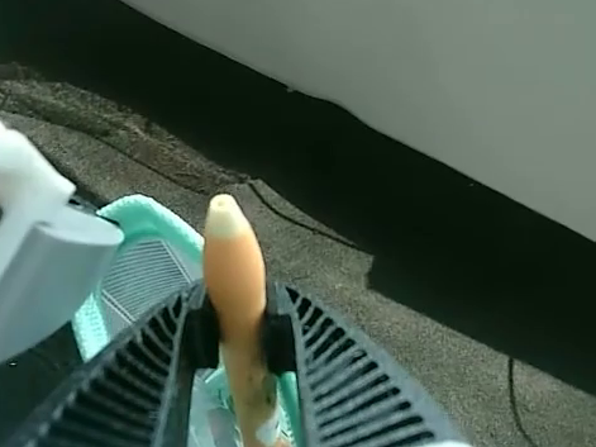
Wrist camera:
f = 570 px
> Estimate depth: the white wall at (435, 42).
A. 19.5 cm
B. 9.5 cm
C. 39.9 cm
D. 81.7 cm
C.
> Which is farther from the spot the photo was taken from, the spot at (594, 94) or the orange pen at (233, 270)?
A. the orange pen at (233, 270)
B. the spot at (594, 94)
B.
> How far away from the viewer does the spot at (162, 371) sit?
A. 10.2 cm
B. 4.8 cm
A.
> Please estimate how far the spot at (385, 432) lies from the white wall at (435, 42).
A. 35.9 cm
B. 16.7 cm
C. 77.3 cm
A.
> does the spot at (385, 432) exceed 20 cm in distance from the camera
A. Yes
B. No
B.
